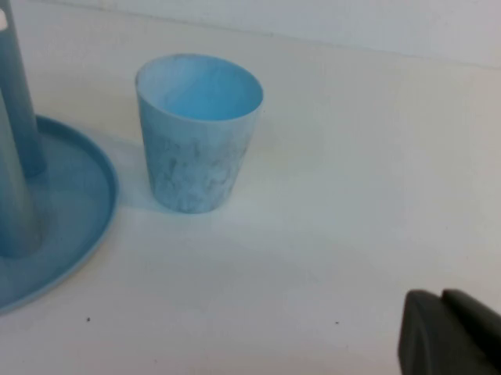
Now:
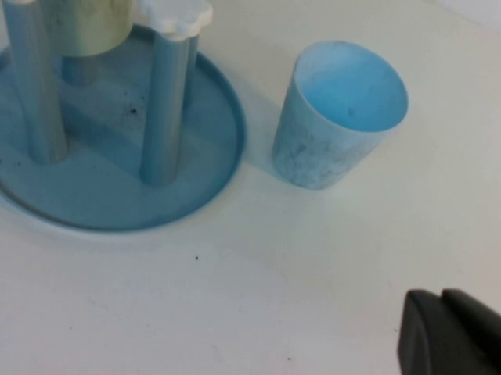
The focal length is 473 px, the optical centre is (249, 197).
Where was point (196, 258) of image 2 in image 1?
[88, 320]
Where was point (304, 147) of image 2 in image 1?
[174, 161]
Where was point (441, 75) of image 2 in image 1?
[297, 87]
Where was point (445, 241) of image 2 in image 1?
[353, 222]
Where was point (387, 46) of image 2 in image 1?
hidden
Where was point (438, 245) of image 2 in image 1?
[348, 228]
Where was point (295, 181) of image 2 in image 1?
[183, 208]
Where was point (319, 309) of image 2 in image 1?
[248, 328]
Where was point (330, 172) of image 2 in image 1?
[213, 182]
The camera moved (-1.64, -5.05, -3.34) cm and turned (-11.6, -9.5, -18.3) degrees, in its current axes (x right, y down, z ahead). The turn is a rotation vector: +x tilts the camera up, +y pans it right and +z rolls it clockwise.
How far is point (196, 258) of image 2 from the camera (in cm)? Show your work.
In image 1: (88, 320)
Lens distortion: small
Corrected for the turn = (88, 320) rotated by (11.6, 9.5, 18.3) degrees = (160, 179)
Parallax in y = 179 − 258 = -79 px
Pixels from centre = 179 − 197 = -18 px
Depth = (focal length × move down − pixels from centre × move ahead) / parallax = (473 × (-5.05) − (-18) × (-3.34)) / (-79) = (-2388.65 − 60.12) / (-79) = -2448.77 / (-79) = 31.0 cm
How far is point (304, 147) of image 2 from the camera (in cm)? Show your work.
In image 1: (174, 161)
Lens distortion: small
Corrected for the turn = (174, 161) rotated by (11.6, 9.5, 18.3) degrees = (282, 54)
Parallax in y = 54 − 147 = -93 px
Pixels from centre = 54 − 197 = -143 px
Depth = (focal length × move down − pixels from centre × move ahead) / parallax = (473 × (-5.05) − (-143) × (-3.34)) / (-93) = (-2388.65 − 477.62) / (-93) = -2866.27 / (-93) = 30.8 cm
